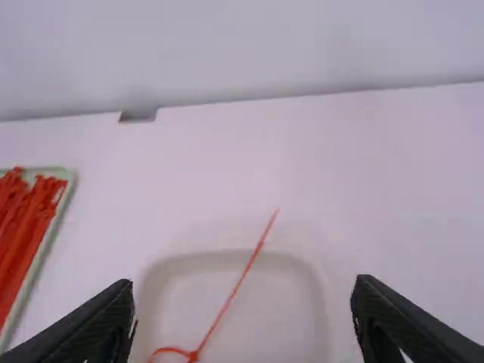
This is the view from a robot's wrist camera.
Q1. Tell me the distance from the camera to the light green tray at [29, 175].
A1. 17.6 inches.

